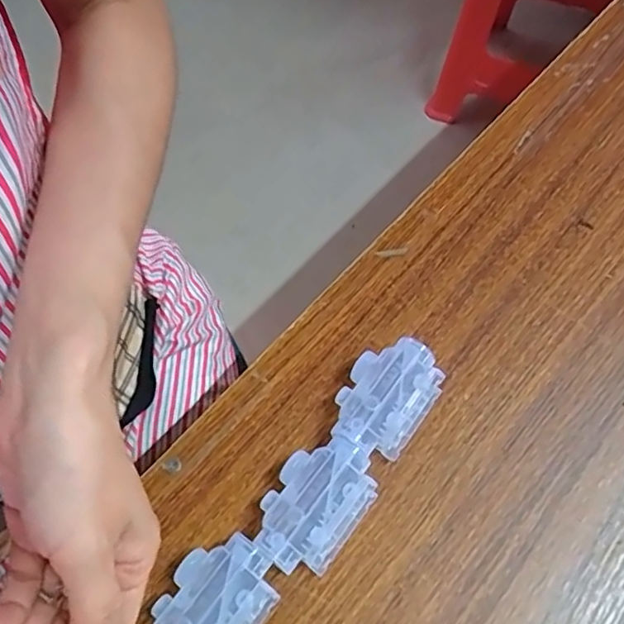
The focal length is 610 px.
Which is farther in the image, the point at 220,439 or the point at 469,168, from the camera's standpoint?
the point at 469,168

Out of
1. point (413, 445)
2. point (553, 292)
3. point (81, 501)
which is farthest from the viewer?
point (553, 292)

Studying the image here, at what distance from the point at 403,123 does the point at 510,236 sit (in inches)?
41.38

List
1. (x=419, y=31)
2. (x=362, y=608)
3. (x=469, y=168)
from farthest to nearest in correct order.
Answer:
1. (x=419, y=31)
2. (x=469, y=168)
3. (x=362, y=608)

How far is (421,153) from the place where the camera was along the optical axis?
4.427 feet

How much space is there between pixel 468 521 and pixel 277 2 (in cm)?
154.5

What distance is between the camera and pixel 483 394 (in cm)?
35.5

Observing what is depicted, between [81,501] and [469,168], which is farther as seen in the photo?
[469,168]

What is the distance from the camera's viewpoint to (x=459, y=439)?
1.126 ft

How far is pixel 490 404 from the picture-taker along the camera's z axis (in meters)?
0.352

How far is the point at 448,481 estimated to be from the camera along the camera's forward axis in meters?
0.334

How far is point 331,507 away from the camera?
306 millimetres

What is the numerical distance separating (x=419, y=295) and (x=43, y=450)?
236mm

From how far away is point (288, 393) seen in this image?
0.360 m

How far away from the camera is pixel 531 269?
38.9cm

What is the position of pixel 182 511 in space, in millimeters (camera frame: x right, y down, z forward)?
(-71, 109, 333)

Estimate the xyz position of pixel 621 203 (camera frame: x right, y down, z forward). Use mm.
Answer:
(209, -73, 411)

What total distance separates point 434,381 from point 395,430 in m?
0.035

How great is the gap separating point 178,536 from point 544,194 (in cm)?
31.6

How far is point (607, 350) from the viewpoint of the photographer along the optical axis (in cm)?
36.2

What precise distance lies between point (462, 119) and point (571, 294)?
0.998m

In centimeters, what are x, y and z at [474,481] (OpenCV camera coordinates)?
(8.8, 9.2, 33.3)

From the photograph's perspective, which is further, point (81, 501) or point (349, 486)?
point (349, 486)
